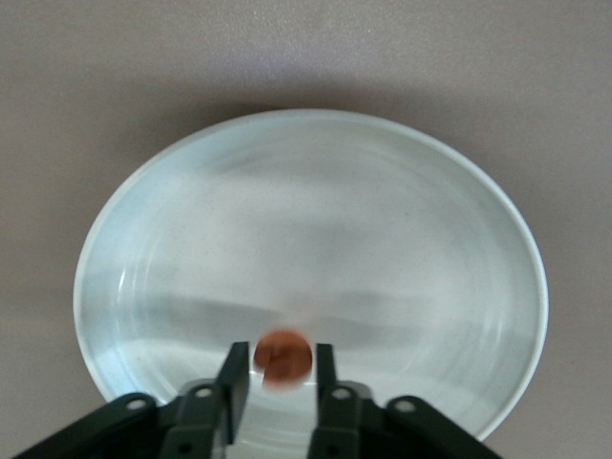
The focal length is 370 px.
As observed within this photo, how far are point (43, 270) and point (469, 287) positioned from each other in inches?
7.94

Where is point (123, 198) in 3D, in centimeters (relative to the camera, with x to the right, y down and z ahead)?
(-6.8, -1.2, 13.5)

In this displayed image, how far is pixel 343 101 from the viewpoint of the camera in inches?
5.71

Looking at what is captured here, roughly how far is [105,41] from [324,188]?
0.331 feet

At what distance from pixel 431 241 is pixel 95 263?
141mm

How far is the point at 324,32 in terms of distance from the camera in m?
0.136

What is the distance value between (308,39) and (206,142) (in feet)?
0.179

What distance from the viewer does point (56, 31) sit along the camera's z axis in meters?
0.138

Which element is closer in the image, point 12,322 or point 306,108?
point 306,108

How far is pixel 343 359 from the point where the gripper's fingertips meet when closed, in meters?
0.037

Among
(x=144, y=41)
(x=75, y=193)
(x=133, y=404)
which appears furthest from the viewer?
(x=75, y=193)

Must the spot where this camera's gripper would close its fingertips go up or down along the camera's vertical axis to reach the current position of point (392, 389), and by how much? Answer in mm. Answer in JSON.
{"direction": "down", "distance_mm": 23}

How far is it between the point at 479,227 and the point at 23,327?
228 millimetres

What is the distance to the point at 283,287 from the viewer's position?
0.568ft

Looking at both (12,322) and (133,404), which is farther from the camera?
(12,322)

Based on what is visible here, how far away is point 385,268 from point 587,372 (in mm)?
126

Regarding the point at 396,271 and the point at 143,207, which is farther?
the point at 396,271

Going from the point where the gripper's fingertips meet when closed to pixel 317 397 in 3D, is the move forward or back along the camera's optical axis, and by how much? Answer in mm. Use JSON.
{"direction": "back", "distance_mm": 35}

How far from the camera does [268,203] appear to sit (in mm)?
158

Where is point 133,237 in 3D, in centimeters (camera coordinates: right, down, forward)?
(-7.2, 0.3, 15.2)

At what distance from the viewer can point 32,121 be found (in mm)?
151

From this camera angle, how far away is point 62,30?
0.138 meters

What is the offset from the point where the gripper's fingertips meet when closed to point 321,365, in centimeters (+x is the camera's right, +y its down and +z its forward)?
(1.6, -1.0, -2.6)

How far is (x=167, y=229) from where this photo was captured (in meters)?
0.159

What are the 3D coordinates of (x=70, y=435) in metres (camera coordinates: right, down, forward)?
(-0.063, 0.054, 0.097)

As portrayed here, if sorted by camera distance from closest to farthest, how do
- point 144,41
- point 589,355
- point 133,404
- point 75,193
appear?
1. point 133,404
2. point 144,41
3. point 75,193
4. point 589,355

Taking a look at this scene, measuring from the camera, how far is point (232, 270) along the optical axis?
0.170m
